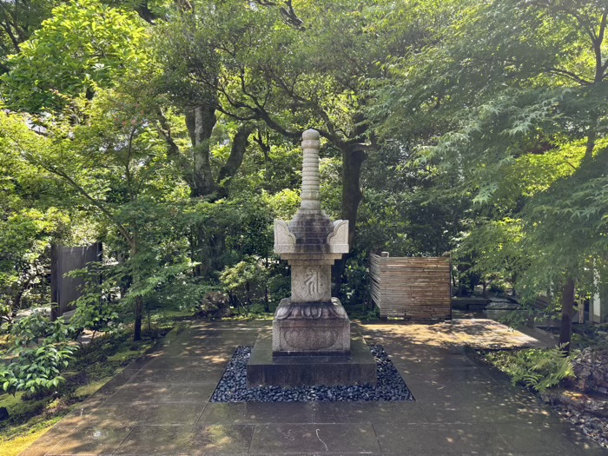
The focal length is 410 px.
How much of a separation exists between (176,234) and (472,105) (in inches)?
266

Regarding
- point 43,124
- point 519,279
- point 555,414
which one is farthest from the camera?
point 43,124

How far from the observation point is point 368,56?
8.74 meters

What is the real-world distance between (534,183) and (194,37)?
7332 mm

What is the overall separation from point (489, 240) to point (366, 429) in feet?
12.8

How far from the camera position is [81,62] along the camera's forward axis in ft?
31.4

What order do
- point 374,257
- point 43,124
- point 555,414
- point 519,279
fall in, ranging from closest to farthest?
1. point 555,414
2. point 519,279
3. point 43,124
4. point 374,257

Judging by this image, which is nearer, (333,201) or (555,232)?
(555,232)

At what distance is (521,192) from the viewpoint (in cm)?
629

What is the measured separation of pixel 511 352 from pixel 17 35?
15.7 m

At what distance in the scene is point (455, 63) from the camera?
6109mm

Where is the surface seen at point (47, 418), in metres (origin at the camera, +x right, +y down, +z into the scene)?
(-3.19, 2.36, 5.14)

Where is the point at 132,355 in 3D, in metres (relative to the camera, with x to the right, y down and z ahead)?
(-3.16, 2.35, 7.63)

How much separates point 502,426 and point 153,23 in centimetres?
1402

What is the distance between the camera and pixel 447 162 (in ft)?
17.7

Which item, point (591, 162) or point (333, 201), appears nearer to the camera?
point (591, 162)

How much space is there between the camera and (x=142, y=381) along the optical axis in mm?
6227

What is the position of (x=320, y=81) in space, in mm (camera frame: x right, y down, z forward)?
(380, -3474, 9797)

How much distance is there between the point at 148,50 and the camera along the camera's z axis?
30.3 ft

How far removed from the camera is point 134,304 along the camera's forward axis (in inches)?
332

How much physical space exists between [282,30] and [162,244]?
17.6 feet

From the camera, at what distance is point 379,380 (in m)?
6.19

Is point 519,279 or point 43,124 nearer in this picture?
point 519,279
